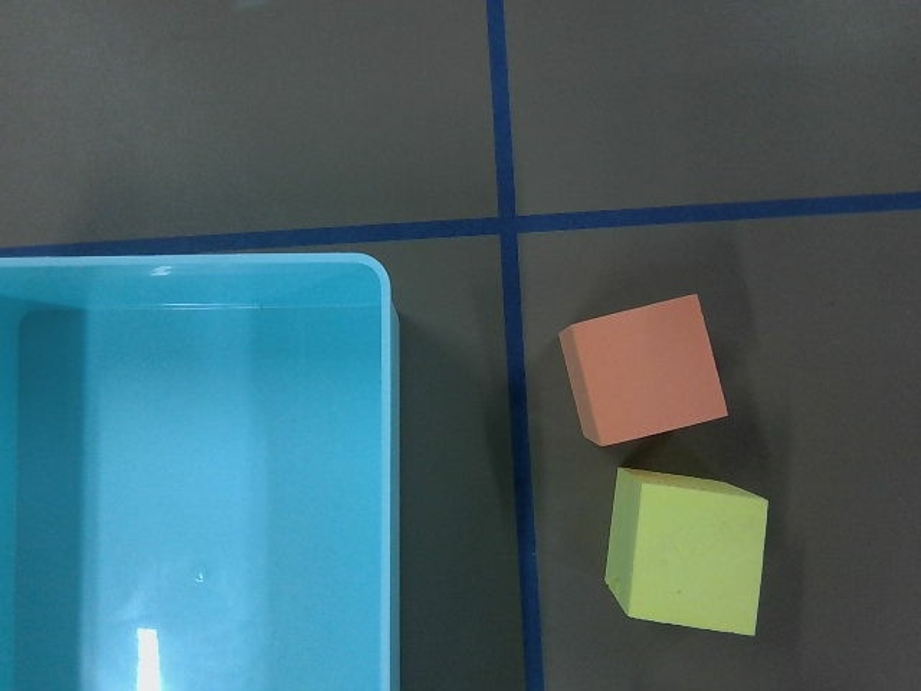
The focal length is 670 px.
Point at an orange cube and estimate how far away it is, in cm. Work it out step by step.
Pixel: (641, 366)
Opposite edges: (627, 312), (657, 432)
Span in pixels = √((657 − 627)² + (432 − 312)²) = 124 px
Actual span ≈ 6.0 cm
Depth = focal length × actual span / span in pixels = 670 × 6.0 / 124 = 32.4 cm
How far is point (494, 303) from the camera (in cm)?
38.6
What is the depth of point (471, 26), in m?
0.394
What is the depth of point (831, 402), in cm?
37.6
